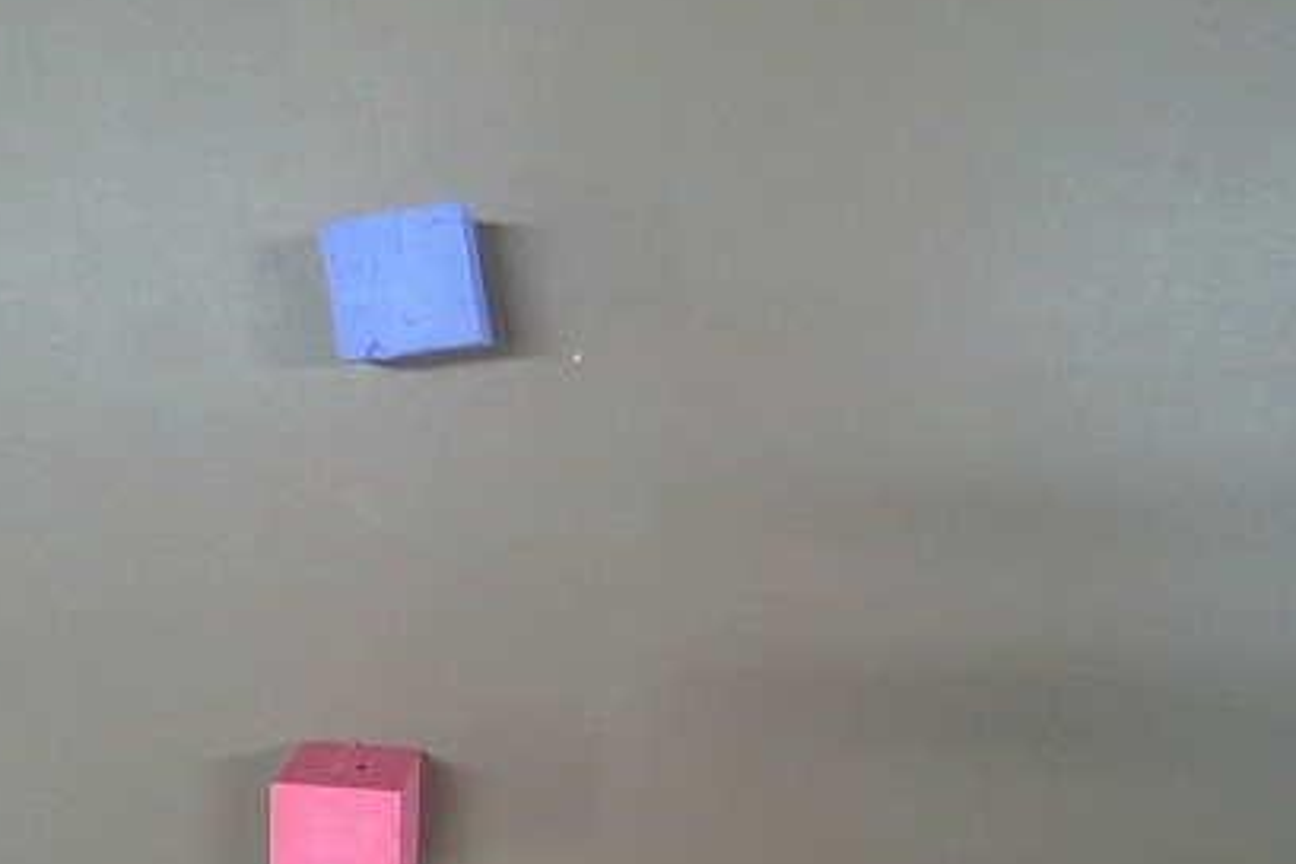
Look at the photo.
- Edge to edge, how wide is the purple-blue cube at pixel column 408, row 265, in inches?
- approximately 2.5 in
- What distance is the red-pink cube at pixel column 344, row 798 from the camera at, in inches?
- approximately 21.9 in
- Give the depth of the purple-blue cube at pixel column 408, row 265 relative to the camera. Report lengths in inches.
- approximately 20.4 in
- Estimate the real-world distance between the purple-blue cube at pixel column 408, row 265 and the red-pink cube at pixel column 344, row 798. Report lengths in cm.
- approximately 23.7 cm
